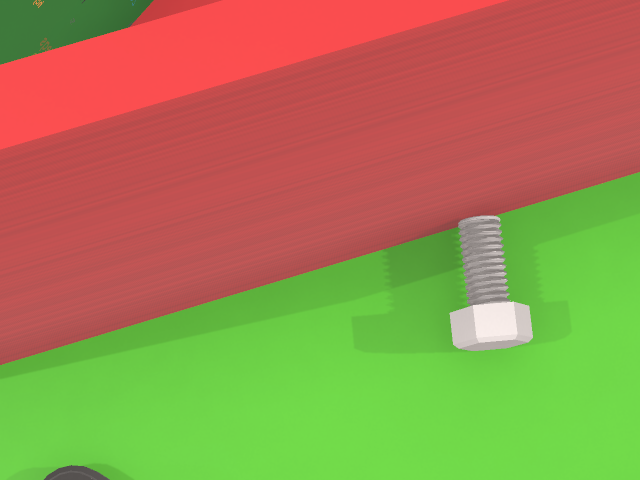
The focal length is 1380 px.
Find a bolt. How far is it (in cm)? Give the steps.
Pixel: (487, 292)
Endpoints: (479, 216), (493, 348)
Apparent size = √((493 − 479)² + (348 − 216)²) = 133 px
Actual size ≈ 3.6 cm
Distance from the camera = focal length × actual size / apparent size = 1380 × 3.6 / 133 = 37.4 cm
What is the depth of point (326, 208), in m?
0.318
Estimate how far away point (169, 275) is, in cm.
33.6
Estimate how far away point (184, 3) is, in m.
0.398
